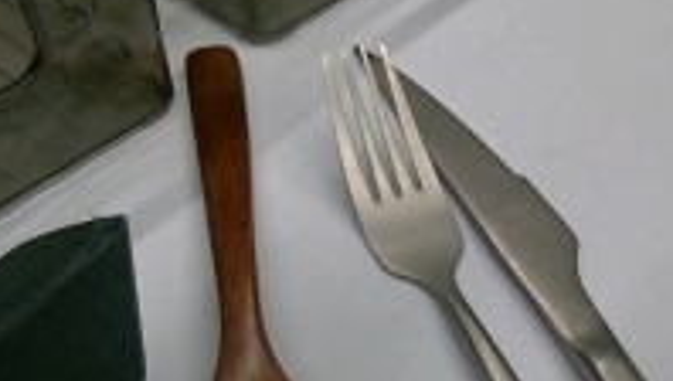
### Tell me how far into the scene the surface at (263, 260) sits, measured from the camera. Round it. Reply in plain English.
The estimated depth of the surface at (263, 260) from the camera is 19 cm.

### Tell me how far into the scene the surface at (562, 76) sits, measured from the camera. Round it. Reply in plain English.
The estimated depth of the surface at (562, 76) from the camera is 23 cm.

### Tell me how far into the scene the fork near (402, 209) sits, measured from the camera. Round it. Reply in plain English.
The estimated depth of the fork near (402, 209) from the camera is 19 cm.

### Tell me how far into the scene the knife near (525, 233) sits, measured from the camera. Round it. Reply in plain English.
The estimated depth of the knife near (525, 233) from the camera is 19 cm.

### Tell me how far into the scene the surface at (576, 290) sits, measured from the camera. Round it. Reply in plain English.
The estimated depth of the surface at (576, 290) from the camera is 17 cm.

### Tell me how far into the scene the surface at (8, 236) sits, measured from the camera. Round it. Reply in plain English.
The estimated depth of the surface at (8, 236) from the camera is 19 cm.

